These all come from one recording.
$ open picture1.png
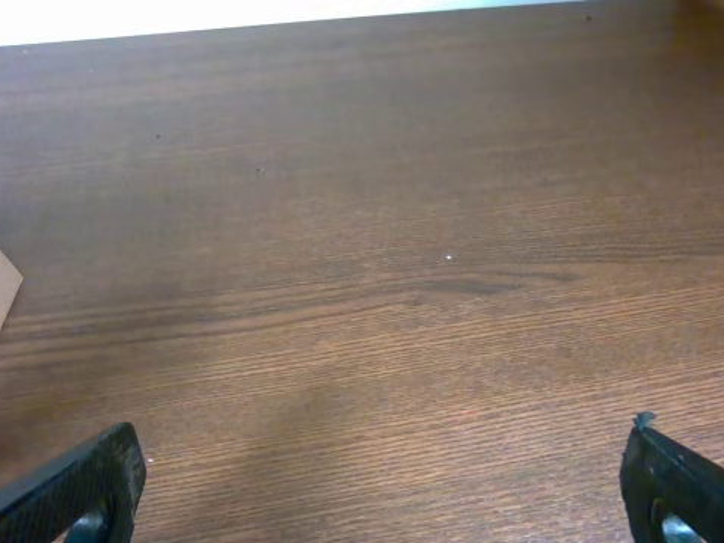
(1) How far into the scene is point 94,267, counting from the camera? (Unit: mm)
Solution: 306
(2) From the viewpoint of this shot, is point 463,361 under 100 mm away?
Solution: No
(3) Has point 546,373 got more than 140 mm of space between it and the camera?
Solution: Yes
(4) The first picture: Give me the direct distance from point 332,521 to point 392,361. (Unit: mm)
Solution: 82
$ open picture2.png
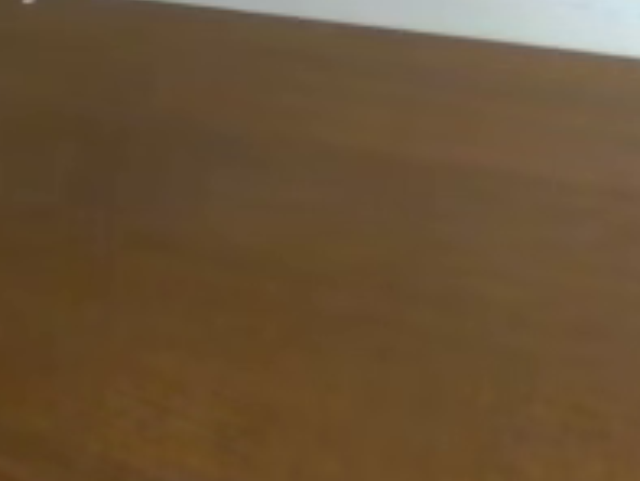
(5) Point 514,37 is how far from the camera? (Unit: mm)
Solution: 623
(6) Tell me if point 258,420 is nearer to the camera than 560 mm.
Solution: Yes
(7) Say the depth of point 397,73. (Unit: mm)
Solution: 592
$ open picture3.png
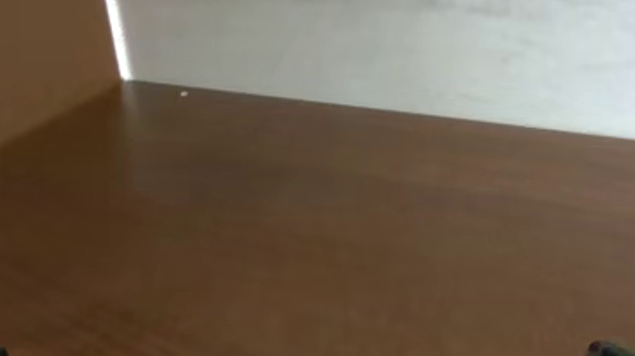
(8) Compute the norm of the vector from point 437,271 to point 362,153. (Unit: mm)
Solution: 187
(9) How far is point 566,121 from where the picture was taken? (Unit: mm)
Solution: 583
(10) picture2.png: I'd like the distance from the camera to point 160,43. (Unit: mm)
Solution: 625
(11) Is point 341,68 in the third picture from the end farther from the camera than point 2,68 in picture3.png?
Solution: No
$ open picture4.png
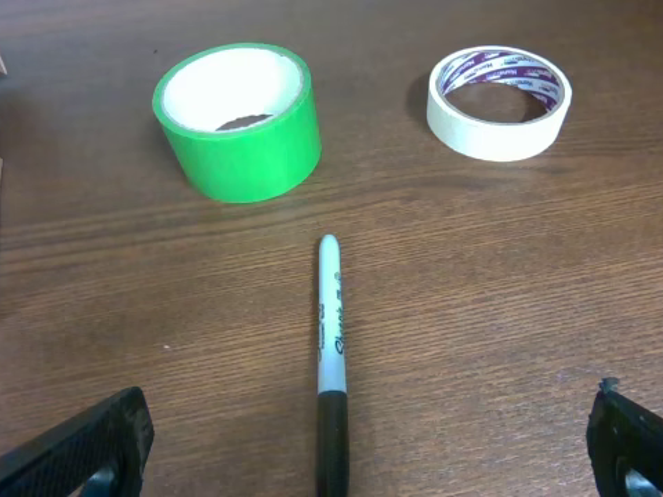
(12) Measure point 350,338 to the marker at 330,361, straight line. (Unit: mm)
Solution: 22
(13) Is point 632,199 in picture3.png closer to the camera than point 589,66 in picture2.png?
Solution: Yes
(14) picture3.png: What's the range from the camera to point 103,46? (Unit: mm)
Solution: 715
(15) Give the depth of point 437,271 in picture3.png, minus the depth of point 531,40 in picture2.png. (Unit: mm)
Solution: -226
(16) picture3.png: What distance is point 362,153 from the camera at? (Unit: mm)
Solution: 555
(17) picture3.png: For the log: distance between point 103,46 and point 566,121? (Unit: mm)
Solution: 547
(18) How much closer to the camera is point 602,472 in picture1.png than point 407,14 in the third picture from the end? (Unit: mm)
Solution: 424
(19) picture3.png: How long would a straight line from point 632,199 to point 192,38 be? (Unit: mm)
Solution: 503
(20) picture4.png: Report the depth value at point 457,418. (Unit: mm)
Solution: 190
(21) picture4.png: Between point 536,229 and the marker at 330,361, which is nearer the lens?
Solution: marker at 330,361
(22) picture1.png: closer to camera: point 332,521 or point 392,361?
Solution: point 332,521
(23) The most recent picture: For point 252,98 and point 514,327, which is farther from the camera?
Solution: point 252,98
